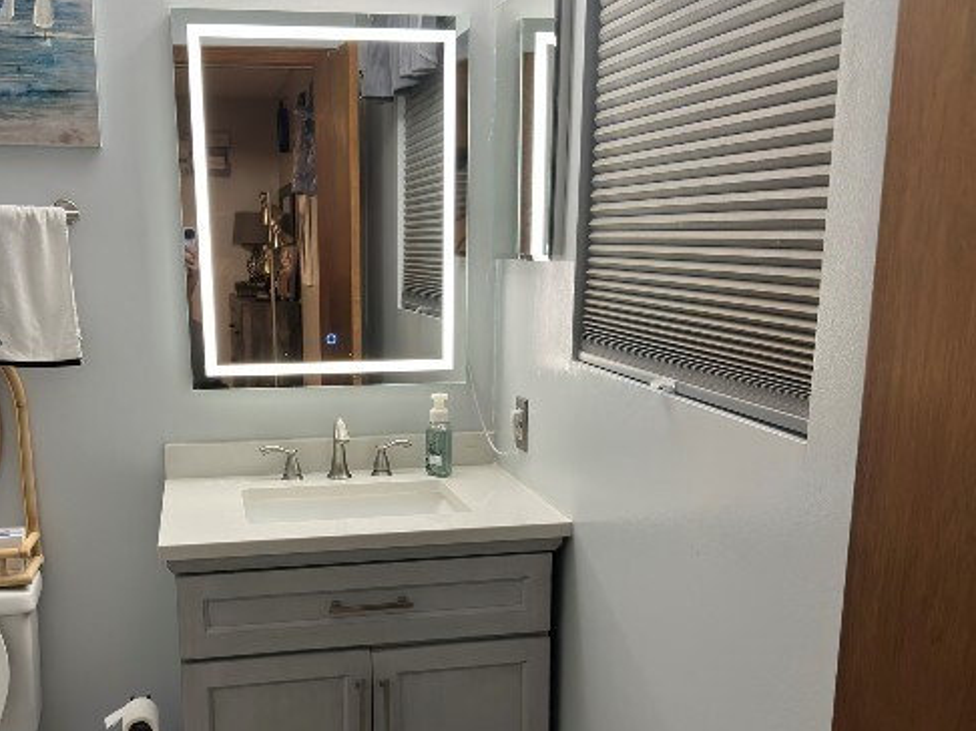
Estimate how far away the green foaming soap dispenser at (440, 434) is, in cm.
246.5
